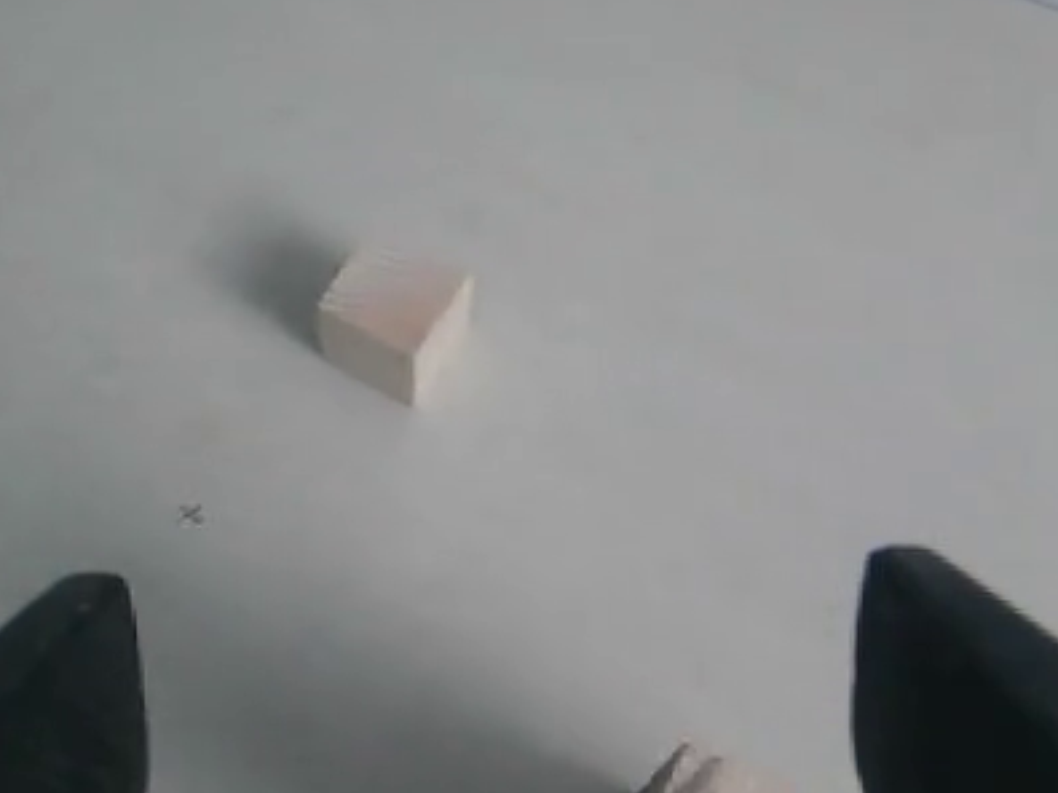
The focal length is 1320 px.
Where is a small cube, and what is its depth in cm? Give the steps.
Pixel: (392, 314)
Edges: (329, 285), (456, 348)
Size in pixels = √((456 − 329)² + (348 − 285)²) = 142 px
Actual size ≈ 5.1 cm
Depth = focal length × actual size / size in pixels = 1320 × 5.1 / 142 = 47.4 cm
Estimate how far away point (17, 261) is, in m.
0.49
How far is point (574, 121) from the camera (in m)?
0.54
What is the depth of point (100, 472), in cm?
44.8
